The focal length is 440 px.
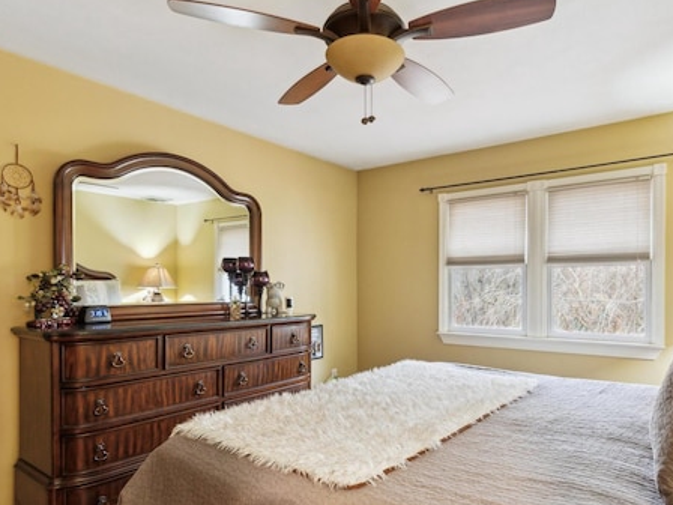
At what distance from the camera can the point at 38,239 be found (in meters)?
2.54

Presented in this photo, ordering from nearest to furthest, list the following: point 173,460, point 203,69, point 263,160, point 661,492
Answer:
point 661,492 < point 173,460 < point 203,69 < point 263,160

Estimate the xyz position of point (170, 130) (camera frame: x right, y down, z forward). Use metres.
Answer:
(-1.12, -0.83, 3.15)

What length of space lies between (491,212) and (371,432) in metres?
2.84

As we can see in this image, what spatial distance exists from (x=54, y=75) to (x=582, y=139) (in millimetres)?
3554

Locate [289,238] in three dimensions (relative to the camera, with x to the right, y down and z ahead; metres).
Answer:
(-0.41, -0.12, 3.95)

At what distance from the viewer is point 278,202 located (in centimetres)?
388

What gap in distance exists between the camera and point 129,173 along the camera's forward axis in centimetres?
287

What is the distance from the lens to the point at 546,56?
7.51 ft

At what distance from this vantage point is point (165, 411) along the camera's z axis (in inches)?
94.6

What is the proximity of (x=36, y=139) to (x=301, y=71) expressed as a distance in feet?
4.91

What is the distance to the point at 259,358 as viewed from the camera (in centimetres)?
289

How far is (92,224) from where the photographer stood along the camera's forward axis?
2712 mm

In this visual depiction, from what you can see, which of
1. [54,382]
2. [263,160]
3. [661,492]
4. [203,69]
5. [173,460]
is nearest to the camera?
[661,492]

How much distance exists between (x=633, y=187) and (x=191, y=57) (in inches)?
121

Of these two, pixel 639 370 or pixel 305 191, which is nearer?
pixel 639 370

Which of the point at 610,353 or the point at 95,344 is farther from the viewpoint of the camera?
the point at 610,353

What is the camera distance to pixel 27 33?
2.32 meters

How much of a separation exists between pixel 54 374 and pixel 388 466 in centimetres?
173

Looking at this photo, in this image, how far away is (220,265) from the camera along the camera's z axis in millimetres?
3311

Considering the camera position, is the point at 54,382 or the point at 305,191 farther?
the point at 305,191

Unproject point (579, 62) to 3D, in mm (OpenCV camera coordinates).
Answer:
(1328, -1032, 2338)

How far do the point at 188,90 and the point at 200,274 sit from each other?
121 centimetres
